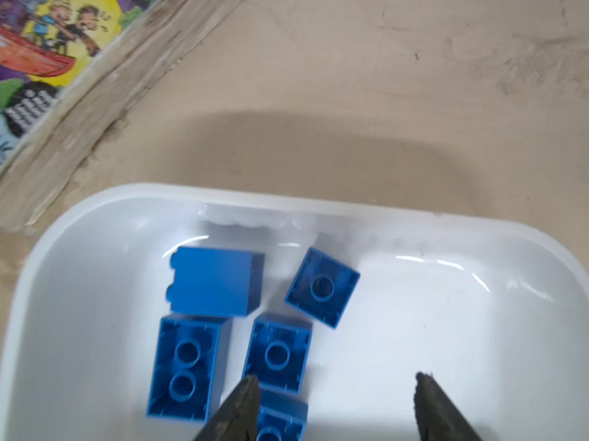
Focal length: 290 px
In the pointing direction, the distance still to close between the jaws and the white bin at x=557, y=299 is 49 mm.
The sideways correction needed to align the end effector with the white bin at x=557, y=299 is 103 mm right.
